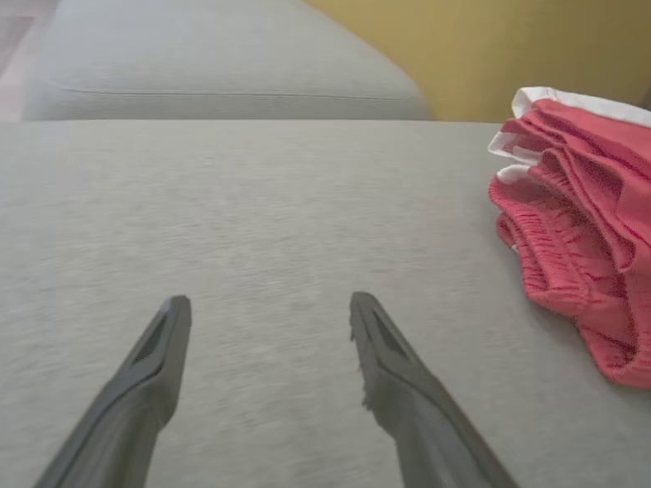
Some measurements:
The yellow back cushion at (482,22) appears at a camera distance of 59.7 centimeters.
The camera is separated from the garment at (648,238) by 16.8 centimeters.
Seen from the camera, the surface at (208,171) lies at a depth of 24.9 centimeters.
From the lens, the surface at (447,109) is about 66.5 centimeters away.
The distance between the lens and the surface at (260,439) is 12.8 centimeters.
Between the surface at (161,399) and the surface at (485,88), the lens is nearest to the surface at (161,399).
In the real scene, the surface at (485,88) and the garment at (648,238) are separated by 50.6 centimeters, point to point.
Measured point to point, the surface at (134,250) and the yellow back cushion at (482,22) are 59.8 centimeters apart.
